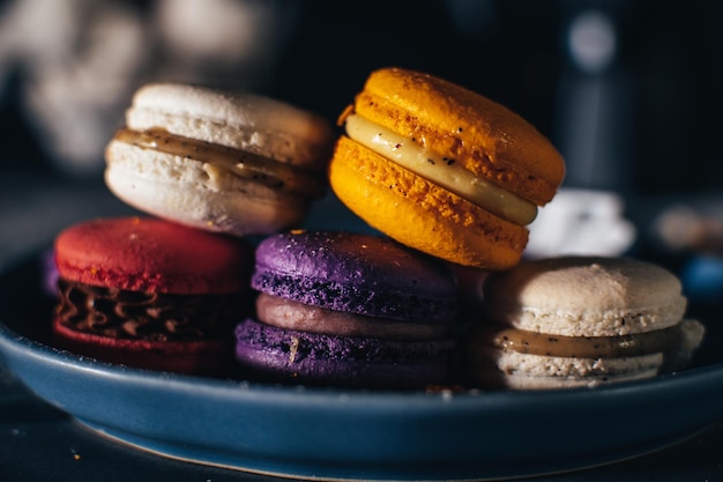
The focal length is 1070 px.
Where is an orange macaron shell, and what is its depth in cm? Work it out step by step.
Position in the image: (464, 131)
Edge pixels: (367, 80), (561, 179)
Size in the image = √((561 - 367)² + (179 - 80)²) = 218 px
True size ≈ 4.7 cm
Distance = focal length · true size / size in the image = 1070 · 4.7 / 218 = 23.1 cm
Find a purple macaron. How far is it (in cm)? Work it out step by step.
Position in the image: (349, 312)
Edge pixels: (256, 305), (453, 321)
Size in the image = √((453 - 256)² + (321 - 305)²) = 198 px
True size ≈ 4.1 cm
Distance = focal length · true size / size in the image = 1070 · 4.1 / 198 = 22.2 cm
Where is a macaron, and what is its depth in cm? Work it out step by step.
Position in the image: (580, 324)
Edge pixels: (467, 335), (698, 321)
Size in the image = √((698 - 467)² + (335 - 321)²) = 231 px
True size ≈ 5.0 cm
Distance = focal length · true size / size in the image = 1070 · 5.0 / 231 = 23.2 cm
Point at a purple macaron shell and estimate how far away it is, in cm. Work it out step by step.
Position in the image: (340, 358)
Edge pixels: (236, 349), (446, 368)
Size in the image = √((446 - 236)² + (368 - 349)²) = 211 px
True size ≈ 4.4 cm
Distance = focal length · true size / size in the image = 1070 · 4.4 / 211 = 22.3 cm
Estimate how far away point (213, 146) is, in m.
0.243
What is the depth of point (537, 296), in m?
0.232
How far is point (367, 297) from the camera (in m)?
0.222
